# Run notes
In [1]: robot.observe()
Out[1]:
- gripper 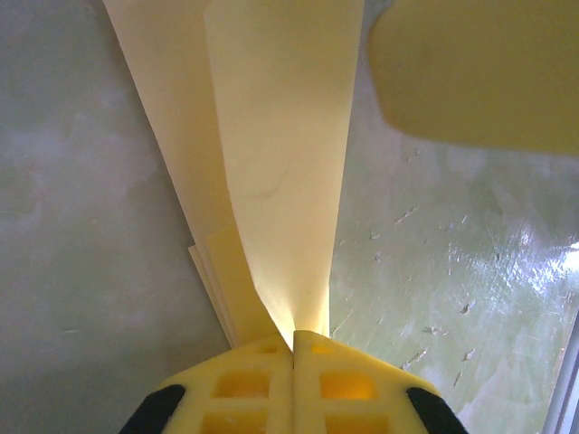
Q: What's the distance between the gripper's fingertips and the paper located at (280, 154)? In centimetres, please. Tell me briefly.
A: My estimate: 4.7 centimetres.
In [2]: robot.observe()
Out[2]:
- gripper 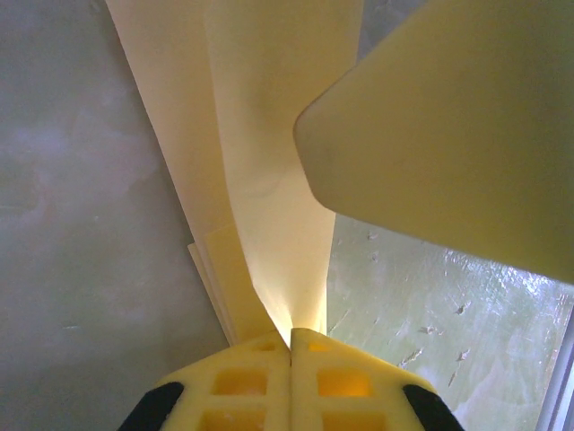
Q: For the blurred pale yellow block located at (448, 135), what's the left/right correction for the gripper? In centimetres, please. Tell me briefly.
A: Something like 1.6 centimetres right.
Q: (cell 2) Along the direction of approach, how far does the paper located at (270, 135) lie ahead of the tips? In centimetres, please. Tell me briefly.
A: 2.6 centimetres in the pointing direction.
